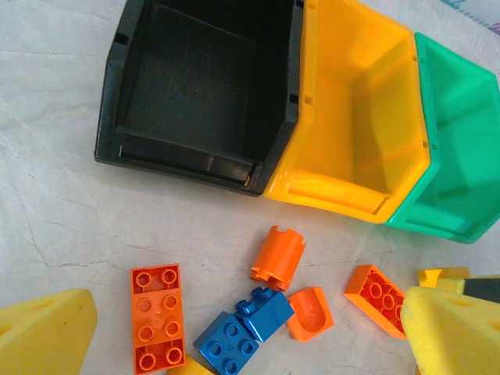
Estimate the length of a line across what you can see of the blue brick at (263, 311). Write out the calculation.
Actual span ~ 3.4 cm
Edge pixels: (245, 327), (283, 294)
Apparent span = sqrt((283 - 245)**2 + (327 - 294)**2) = 50 px
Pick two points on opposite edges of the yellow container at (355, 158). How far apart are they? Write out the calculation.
Actual span ~ 18.3 cm
Edge pixels: (339, 212), (381, 15)
Apparent span = sqrt((381 - 339)**2 + (212 - 15)**2) = 201 px
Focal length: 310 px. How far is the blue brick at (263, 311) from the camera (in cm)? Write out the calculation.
Depth = focal length * actual span / apparent span = 310 * 3.4 / 50 = 21.1 cm
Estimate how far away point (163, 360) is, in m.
0.190
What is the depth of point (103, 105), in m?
0.180
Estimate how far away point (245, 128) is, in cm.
27.4
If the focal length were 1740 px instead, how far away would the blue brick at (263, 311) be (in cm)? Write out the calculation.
Depth = focal length * actual span / apparent span = 1740 * 3.4 / 50 = 118.3 cm
